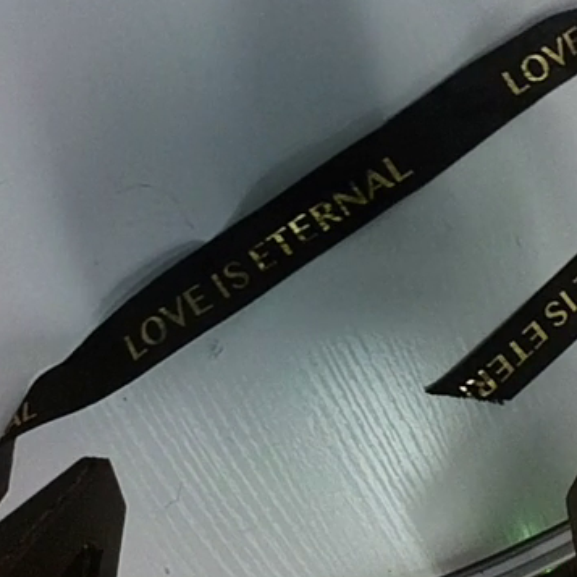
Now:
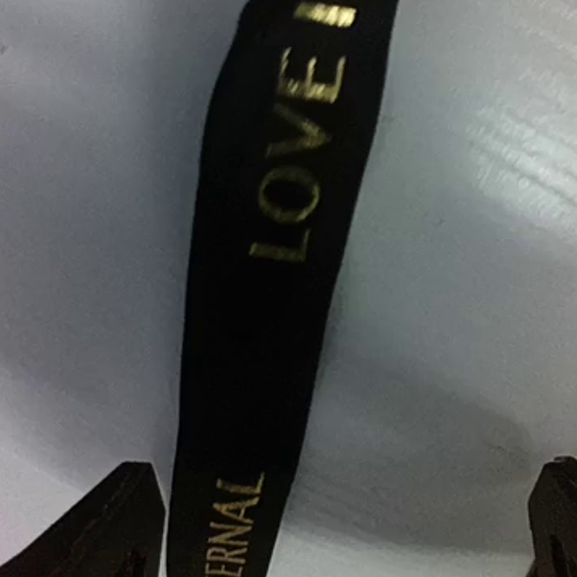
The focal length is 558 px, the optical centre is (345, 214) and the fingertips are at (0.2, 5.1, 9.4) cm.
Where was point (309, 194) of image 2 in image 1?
[541, 74]
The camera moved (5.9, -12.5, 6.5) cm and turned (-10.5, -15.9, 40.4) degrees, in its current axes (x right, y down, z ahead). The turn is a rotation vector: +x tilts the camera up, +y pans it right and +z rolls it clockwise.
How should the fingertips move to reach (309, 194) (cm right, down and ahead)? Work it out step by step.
In image 1: (541, 74)
Lens distortion: too large to triangulate
Depth by eye ~ 8.6 cm
Right of the camera = (x - centre x) * depth / focal length = (309 - 345) * 8.6 / 558 = -0.6 cm
Down from the camera = (y - centre y) * depth / focal length = (194 - 214) * 8.6 / 558 = -0.3 cm
Offset = (right, down, depth) - fingertips = (-0.6, -0.3, 8.6) - (0.2, 5.1, 9.4) = (-0.8, -5.4, -0.8) cm
Would closing now pinch that exact spot? no
